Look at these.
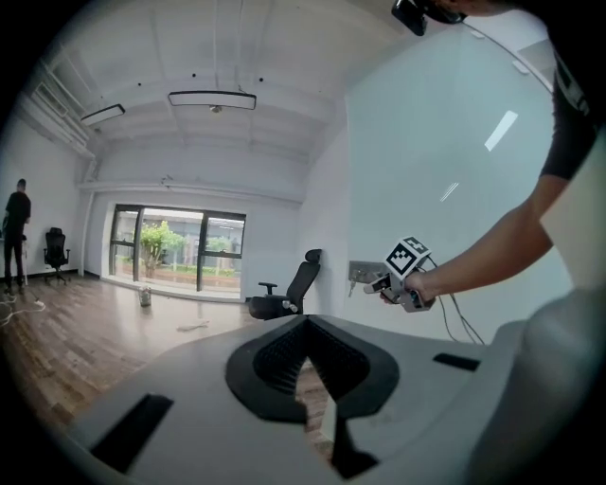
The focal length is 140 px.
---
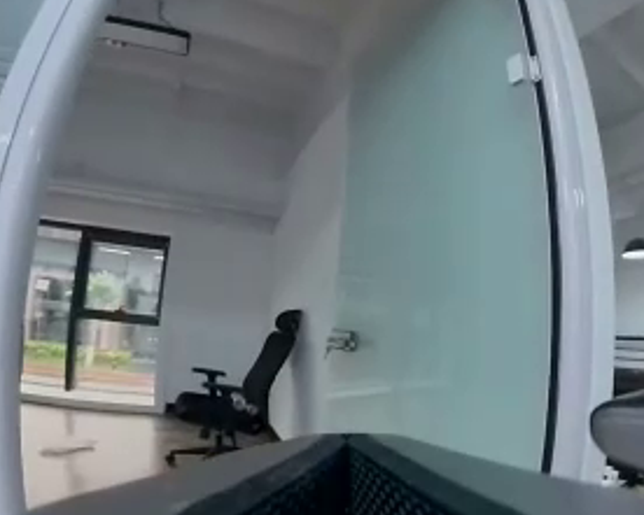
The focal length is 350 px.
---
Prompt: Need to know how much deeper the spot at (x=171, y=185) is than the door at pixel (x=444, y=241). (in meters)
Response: 2.31 m

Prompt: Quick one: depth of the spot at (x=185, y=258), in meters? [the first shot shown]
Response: 2.44 m

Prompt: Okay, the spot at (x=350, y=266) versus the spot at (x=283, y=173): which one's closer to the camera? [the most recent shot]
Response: the spot at (x=350, y=266)

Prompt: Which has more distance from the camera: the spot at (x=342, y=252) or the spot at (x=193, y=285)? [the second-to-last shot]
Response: the spot at (x=193, y=285)

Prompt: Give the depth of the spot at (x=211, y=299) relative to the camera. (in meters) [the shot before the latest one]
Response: 2.36 m

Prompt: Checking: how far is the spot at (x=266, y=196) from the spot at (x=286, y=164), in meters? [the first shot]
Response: 0.91 m

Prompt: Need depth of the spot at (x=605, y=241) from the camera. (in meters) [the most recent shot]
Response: 0.68 m

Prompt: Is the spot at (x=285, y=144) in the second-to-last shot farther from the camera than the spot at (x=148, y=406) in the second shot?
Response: no

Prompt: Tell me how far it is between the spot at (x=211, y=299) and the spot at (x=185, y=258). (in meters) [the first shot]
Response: 1.04 m

